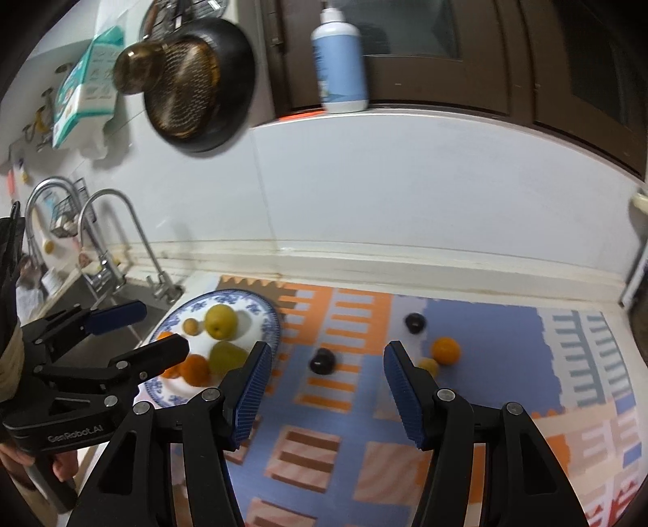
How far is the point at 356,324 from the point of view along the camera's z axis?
0.32 metres

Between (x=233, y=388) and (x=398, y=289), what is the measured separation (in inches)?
12.43

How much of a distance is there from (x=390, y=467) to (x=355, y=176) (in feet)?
1.08

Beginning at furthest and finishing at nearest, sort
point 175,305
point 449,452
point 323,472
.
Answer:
point 175,305 → point 323,472 → point 449,452

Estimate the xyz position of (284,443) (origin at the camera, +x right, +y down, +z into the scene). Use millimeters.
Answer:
(-43, 161, 204)

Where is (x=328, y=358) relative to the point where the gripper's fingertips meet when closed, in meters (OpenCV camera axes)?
(-0.001, 0.049, 0.131)

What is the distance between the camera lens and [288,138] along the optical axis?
0.949 ft

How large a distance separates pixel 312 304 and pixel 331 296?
0.03 meters

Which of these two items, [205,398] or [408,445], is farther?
[408,445]

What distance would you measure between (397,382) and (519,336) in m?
0.28

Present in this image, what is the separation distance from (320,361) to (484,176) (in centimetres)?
29.8

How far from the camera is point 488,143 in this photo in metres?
0.22

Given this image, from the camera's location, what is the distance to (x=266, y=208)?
0.37 meters

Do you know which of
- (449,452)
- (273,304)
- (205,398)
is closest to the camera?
(449,452)

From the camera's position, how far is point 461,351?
263mm

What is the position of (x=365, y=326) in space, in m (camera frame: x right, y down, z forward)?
(0.049, 0.061, 0.315)

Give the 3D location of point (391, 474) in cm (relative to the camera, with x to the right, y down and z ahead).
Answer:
(5.7, 17.5, 16.8)

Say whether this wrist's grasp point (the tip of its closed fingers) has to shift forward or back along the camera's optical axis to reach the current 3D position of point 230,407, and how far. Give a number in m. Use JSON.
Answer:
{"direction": "back", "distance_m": 0.059}

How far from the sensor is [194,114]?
0.810ft

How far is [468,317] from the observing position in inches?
11.80

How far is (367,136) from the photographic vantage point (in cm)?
26.4

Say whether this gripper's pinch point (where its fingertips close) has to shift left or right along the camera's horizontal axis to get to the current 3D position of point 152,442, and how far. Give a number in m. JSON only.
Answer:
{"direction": "left", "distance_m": 0.053}

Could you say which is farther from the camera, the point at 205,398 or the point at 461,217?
the point at 461,217

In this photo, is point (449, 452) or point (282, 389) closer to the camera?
point (449, 452)

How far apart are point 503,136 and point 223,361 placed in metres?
0.42

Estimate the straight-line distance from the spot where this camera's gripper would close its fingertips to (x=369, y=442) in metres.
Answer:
0.14

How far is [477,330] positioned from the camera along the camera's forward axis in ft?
0.92
